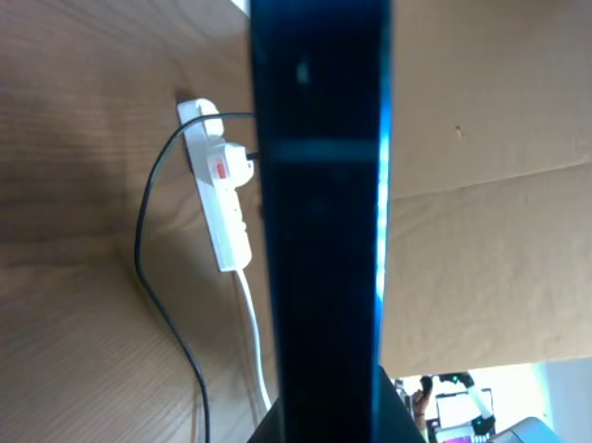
Question: After going 30 cm forward, am I still short of the white adapter near <221, 167>? Return a boolean.
Answer: True

Question: Should the TCP slide left or right to align with the white adapter near <221, 167>?
Answer: Left

